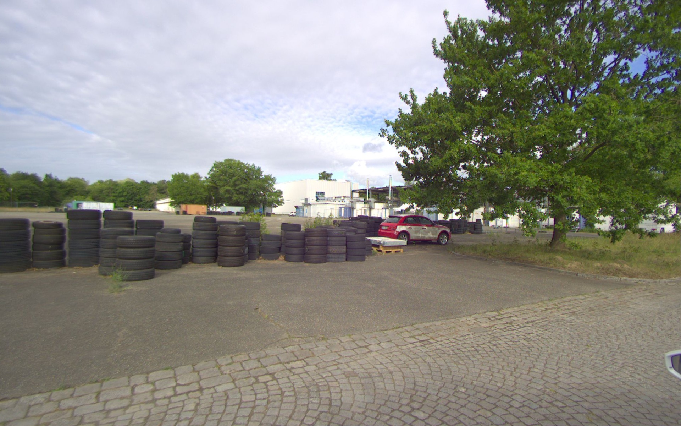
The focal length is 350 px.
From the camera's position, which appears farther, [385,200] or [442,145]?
[385,200]

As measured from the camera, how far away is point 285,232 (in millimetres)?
10655

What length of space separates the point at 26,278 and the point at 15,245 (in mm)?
1500

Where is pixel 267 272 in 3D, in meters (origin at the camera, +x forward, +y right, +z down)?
(7.81, -1.69, 1.22)

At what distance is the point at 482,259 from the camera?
11333 mm

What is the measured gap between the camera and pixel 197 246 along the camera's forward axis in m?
9.18

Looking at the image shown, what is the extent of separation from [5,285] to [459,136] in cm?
1176

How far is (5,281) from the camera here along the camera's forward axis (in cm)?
625

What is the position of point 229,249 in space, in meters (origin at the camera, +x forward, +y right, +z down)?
(8.90, -2.89, 0.83)

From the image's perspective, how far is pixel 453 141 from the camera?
13468mm

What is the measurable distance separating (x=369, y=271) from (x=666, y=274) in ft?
26.4

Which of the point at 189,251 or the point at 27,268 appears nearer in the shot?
the point at 27,268

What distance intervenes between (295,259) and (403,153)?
21.3 feet

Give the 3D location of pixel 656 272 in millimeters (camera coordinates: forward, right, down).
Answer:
(9423, 8453, 1487)

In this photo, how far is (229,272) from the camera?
25.1ft

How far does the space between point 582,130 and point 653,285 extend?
3910 millimetres

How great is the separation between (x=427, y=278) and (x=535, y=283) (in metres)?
2.33

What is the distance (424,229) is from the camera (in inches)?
686

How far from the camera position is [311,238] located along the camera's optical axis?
10301mm

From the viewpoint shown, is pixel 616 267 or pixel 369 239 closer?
pixel 616 267

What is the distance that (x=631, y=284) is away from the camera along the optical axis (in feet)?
27.2

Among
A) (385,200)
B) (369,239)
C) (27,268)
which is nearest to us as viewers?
(27,268)

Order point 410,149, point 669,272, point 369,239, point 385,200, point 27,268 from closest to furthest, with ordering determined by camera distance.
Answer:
point 27,268, point 669,272, point 410,149, point 369,239, point 385,200
